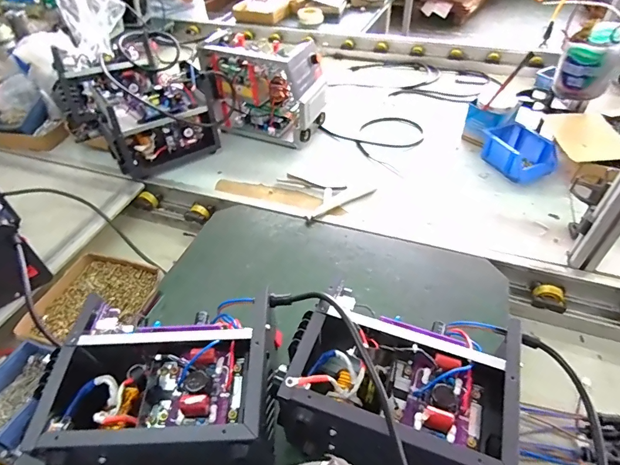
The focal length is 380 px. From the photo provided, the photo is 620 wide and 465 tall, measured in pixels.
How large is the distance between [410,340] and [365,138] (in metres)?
0.712

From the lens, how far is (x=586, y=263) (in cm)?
68.2

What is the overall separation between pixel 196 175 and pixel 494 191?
711 mm

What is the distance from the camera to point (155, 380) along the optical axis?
446mm

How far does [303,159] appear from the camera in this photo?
98.0 centimetres

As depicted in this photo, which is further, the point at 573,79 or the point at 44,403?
the point at 573,79

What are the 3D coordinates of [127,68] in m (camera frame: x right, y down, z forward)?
(-0.472, -0.423, 1.000)

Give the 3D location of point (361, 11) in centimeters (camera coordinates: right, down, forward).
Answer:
(24.8, -106.1, 184.9)

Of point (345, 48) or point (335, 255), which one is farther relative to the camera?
point (345, 48)

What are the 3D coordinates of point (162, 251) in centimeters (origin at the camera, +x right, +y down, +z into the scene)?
(-34.2, 4.4, 89.4)

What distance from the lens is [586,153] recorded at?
83.1 centimetres

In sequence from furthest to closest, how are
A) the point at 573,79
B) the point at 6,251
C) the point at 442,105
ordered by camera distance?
the point at 442,105 → the point at 6,251 → the point at 573,79

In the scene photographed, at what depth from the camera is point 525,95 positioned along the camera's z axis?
3.235ft

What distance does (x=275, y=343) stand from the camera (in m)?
0.535

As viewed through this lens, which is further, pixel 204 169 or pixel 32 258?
pixel 204 169

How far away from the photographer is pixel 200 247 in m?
0.759

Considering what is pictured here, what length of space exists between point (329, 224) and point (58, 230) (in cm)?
58.2

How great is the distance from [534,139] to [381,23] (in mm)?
1593

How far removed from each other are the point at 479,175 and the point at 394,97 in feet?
1.859

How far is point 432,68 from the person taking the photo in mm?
1518

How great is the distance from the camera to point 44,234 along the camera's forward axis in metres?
0.812

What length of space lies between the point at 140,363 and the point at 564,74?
62.5 cm

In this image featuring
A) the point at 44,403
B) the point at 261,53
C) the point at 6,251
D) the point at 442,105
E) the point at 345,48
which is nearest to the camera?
the point at 44,403
